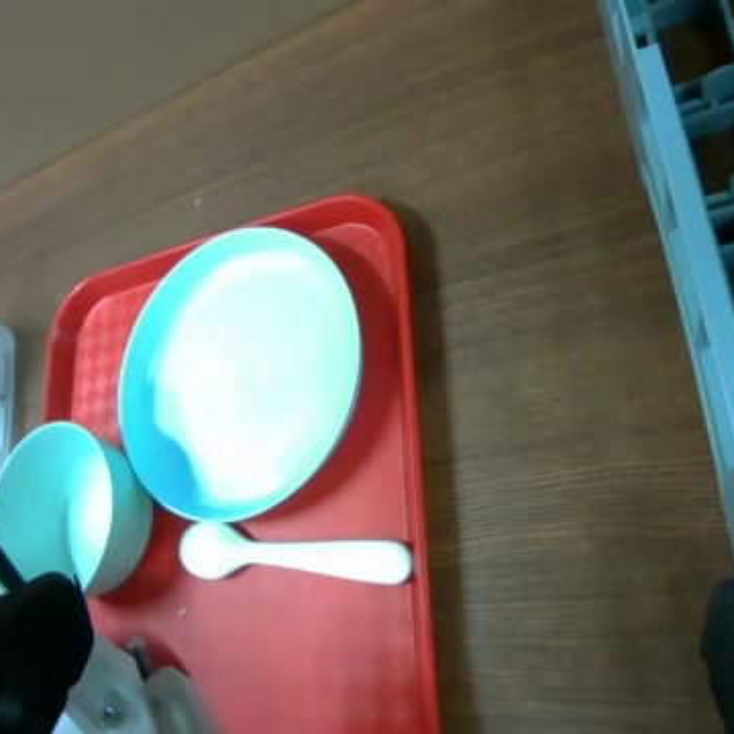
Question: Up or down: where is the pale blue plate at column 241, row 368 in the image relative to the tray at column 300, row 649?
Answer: Up.

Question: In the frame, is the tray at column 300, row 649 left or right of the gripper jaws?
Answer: Left.

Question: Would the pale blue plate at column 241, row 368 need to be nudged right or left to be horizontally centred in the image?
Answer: Right.

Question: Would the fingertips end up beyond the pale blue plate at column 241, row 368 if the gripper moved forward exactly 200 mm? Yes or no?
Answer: No.

